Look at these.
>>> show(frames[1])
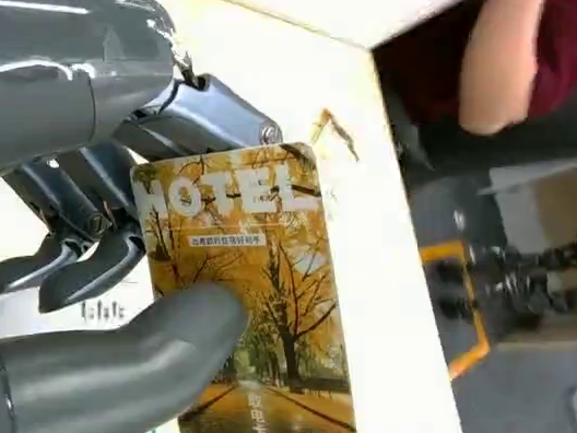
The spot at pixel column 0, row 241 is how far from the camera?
19.8 centimetres

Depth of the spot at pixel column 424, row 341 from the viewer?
44.4 centimetres

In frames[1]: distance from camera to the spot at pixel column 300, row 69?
40.8 centimetres

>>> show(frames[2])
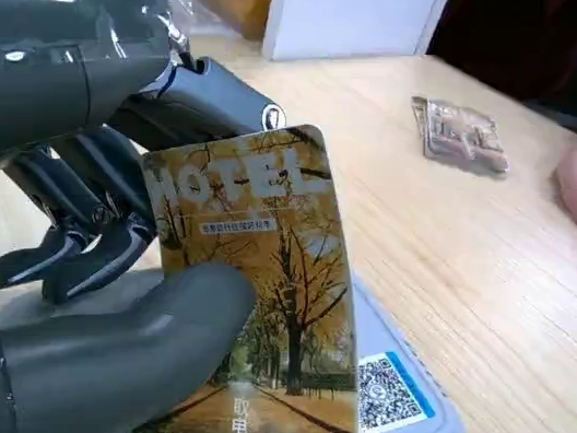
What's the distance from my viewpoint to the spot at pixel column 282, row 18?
35.2 centimetres

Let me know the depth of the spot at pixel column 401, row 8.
41.0 centimetres

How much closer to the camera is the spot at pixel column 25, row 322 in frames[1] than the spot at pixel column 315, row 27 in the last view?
17.3 centimetres

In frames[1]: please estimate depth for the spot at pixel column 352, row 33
45.9 centimetres

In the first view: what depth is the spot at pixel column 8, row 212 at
20.4 centimetres

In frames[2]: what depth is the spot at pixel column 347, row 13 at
38.1 centimetres

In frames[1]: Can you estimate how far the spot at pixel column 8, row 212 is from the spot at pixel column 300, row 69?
27.5 centimetres

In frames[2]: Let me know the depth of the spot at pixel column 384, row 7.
39.9 centimetres

